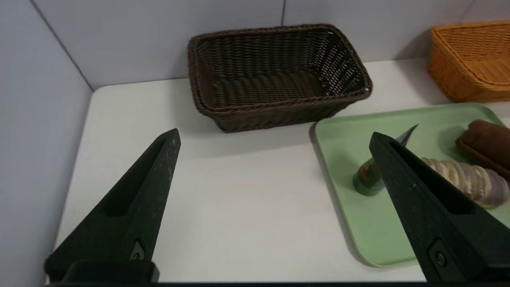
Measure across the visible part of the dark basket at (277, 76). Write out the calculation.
Physical size ≈ 29.8 cm
Edge pixels: (190, 85), (363, 66)
Size in pixels = √((363 - 190)² + (85 - 66)²) = 174 px
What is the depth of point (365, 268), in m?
0.359
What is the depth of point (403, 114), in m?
0.515
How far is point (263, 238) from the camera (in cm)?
37.9
